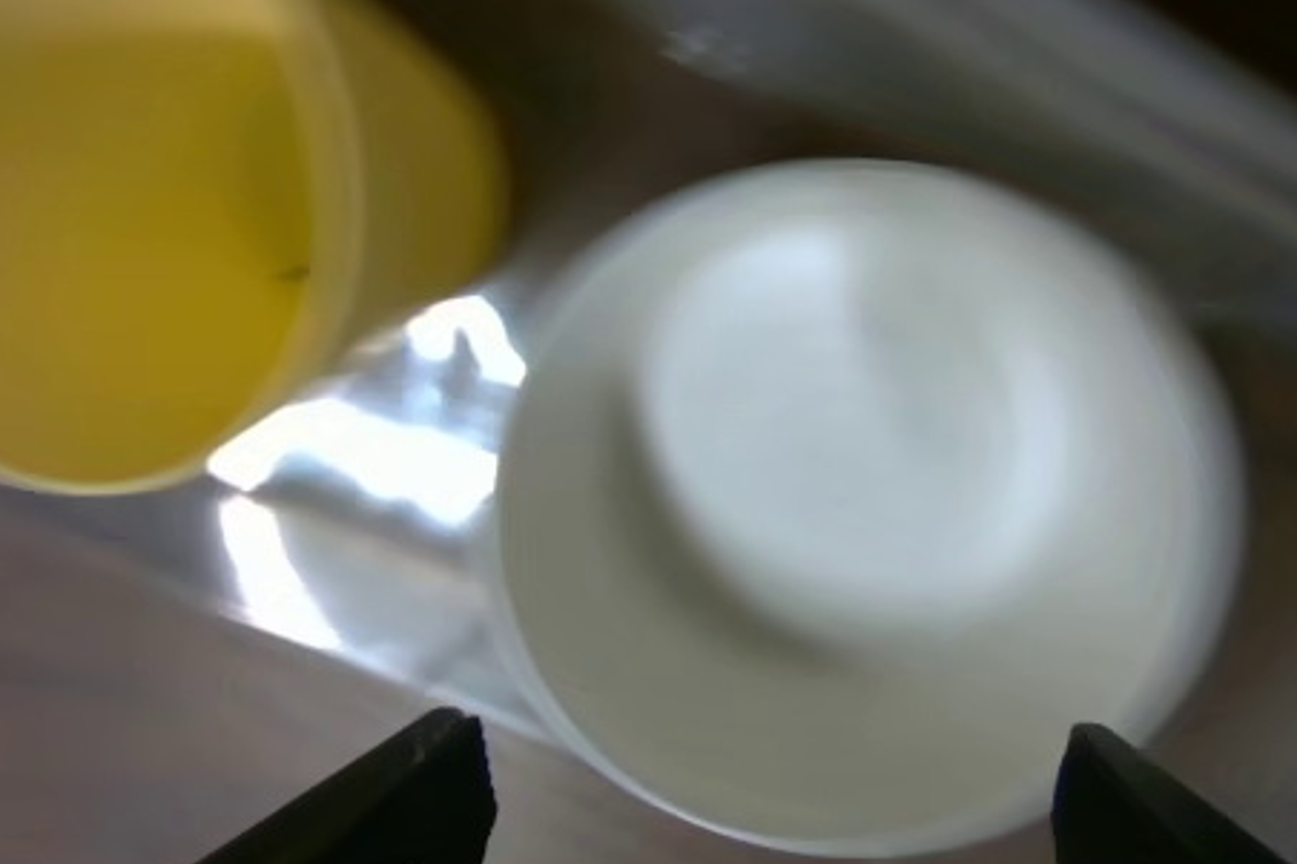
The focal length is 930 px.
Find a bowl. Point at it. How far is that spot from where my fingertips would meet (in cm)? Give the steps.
Where the fingertips would meet: at (758, 794), depth ≈ 9.5 cm
Bowl: at (856, 500), depth ≈ 21.5 cm
Ahead = object depth − fingertip depth = 21.5 − 9.5 = 12.0 cm
Right of the fingertips ≈ 2.2 cm
Down from the fingertips ≈ -2.4 cm
Total distance = √(ahead² + right² + down²) = √(12.0² + 2.2² + (-2.4)²) = 12.4 cm
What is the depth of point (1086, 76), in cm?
19.5
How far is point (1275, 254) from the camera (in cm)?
20.6
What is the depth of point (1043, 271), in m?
0.205
